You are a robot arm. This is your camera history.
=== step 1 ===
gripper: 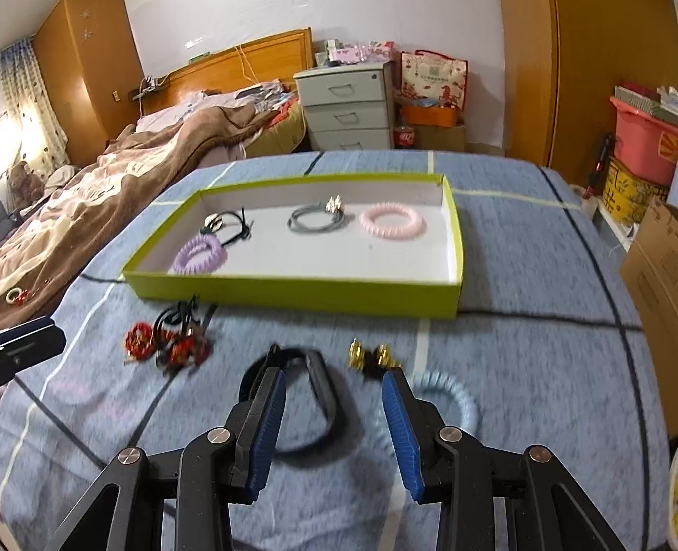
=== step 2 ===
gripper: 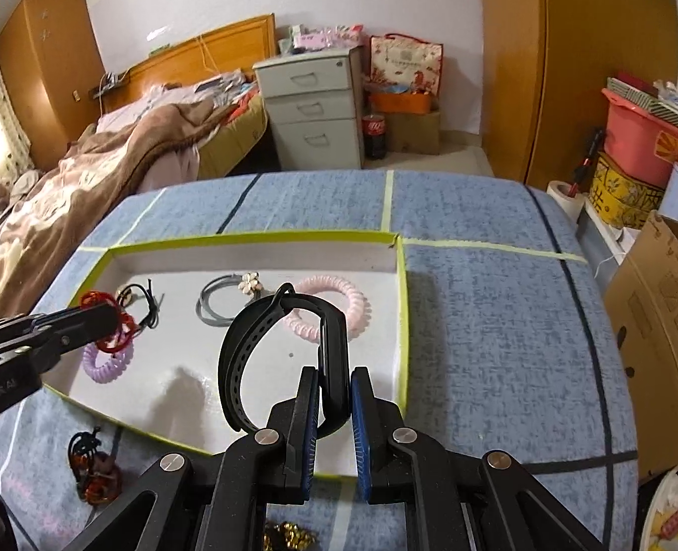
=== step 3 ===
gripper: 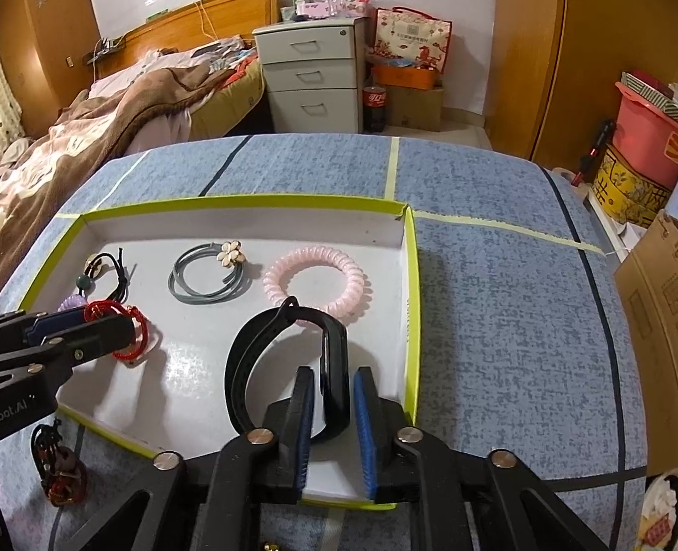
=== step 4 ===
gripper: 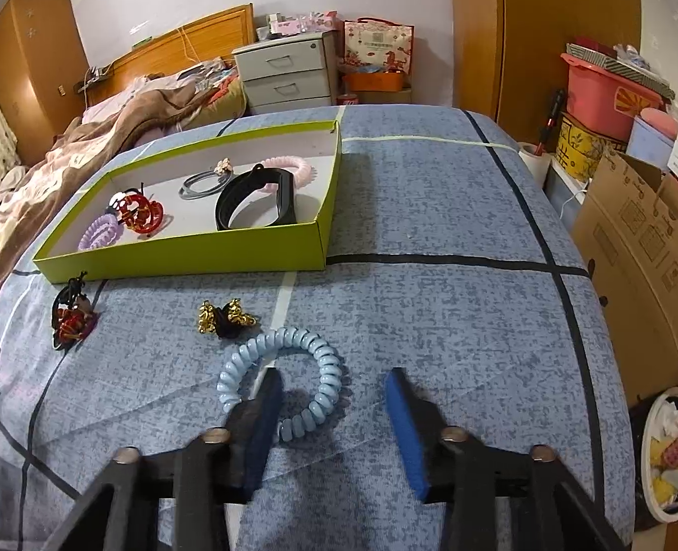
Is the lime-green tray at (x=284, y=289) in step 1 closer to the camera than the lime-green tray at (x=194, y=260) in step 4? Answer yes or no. no
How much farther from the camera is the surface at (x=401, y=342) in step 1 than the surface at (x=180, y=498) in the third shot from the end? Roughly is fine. 132 millimeters
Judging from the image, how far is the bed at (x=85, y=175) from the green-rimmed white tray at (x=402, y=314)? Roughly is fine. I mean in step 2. about 1246 millimeters
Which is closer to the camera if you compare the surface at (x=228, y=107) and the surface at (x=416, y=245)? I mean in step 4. the surface at (x=416, y=245)
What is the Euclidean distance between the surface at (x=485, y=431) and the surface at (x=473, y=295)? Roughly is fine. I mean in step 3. about 76 millimeters
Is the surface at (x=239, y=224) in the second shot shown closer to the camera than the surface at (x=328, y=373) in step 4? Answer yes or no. no
